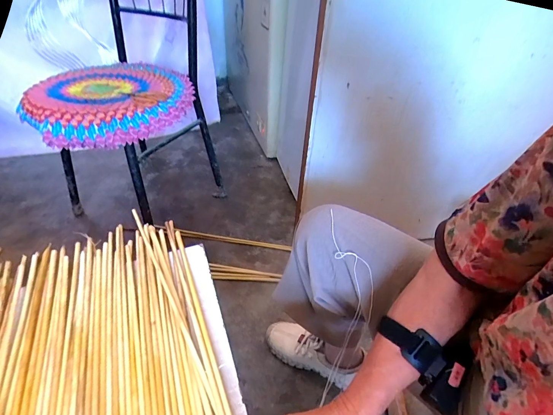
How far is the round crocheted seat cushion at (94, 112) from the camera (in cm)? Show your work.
Edge pixels: (19, 119), (194, 94)
Actual size ~ 45.9 cm
Apparent size = sqrt((194 - 19)**2 + (119 - 94)**2) = 177 px
Focal length ~ 300 px
Depth = focal length * actual size / apparent size = 300 * 45.9 / 177 = 77.8 cm
